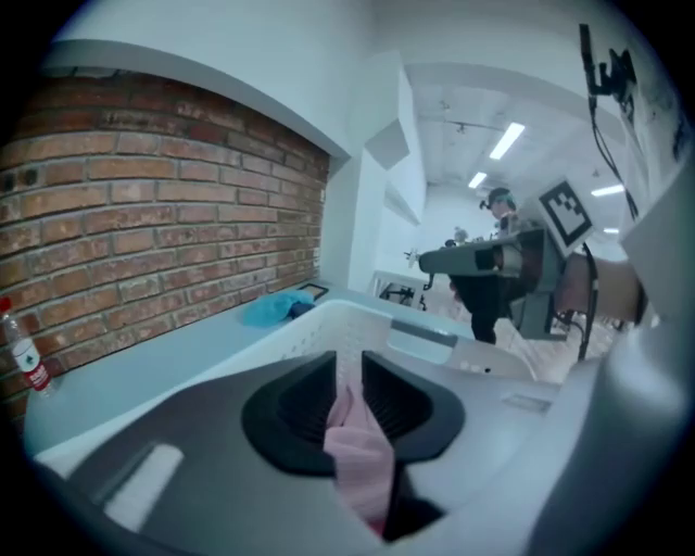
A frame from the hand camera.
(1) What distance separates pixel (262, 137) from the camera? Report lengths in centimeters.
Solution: About 43.7 cm.
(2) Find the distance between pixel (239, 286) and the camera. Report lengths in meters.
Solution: Looks like 0.523 m.
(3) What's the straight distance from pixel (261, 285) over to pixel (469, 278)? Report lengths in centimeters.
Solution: Looks like 66.8 cm.
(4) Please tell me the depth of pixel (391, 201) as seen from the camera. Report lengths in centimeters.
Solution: Around 200.9 cm.
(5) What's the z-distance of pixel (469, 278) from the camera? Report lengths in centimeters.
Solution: Pixel (469, 278) sits about 15.2 cm away.
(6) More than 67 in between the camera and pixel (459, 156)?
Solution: yep
